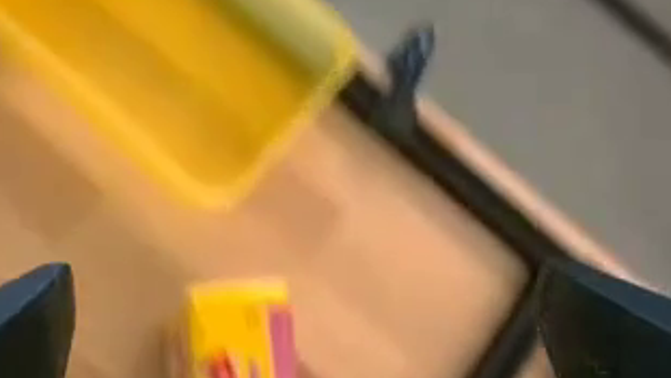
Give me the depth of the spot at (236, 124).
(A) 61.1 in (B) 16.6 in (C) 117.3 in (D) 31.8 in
(B)
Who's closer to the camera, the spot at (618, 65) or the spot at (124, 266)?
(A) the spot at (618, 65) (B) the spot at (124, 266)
(B)
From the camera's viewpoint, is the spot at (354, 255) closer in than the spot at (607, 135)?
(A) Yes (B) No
(A)
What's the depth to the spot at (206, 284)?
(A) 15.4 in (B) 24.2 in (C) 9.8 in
(A)
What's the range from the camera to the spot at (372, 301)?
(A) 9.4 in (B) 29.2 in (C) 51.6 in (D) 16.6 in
(D)
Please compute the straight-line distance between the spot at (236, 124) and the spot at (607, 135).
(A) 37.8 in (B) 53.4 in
(B)
